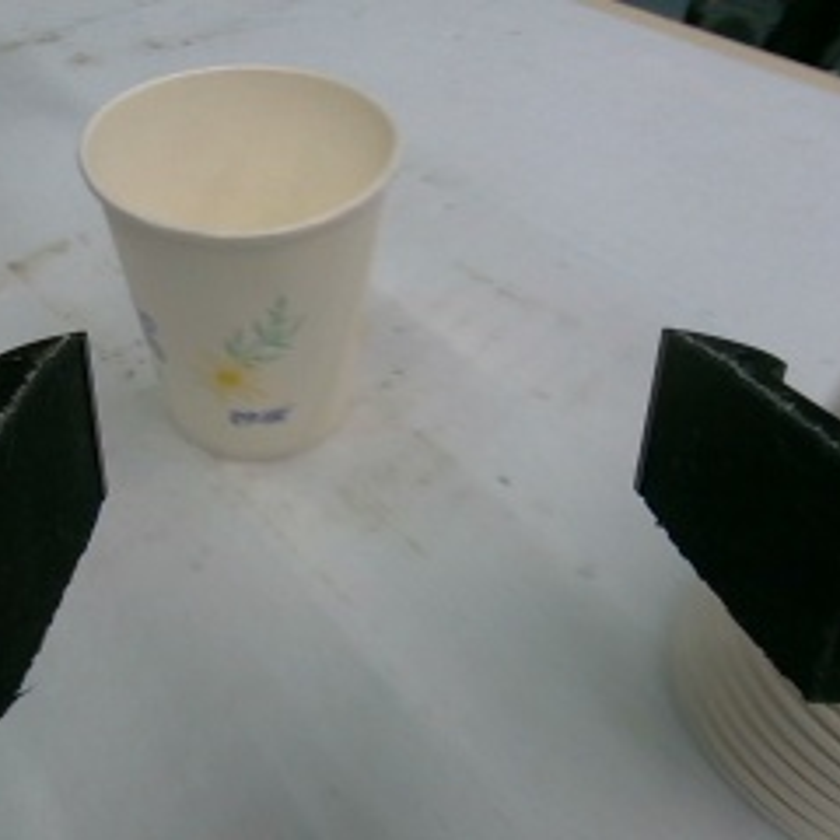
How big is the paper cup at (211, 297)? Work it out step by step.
Actual span ≈ 9.4 cm
Endpoints: (186, 434), (254, 69)
Span in the image = √((254 - 186)² + (434 - 69)²) = 371 px
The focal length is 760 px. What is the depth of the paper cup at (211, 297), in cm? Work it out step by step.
Distance from the camera = focal length · actual span / span in the image = 760 · 9.4 / 371 = 19.3 cm
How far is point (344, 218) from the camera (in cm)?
15.3
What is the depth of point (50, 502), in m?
0.089
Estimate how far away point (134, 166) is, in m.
0.181
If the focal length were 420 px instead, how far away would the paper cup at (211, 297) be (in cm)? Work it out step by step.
Distance from the camera = focal length · actual span / span in the image = 420 · 9.4 / 371 = 10.6 cm
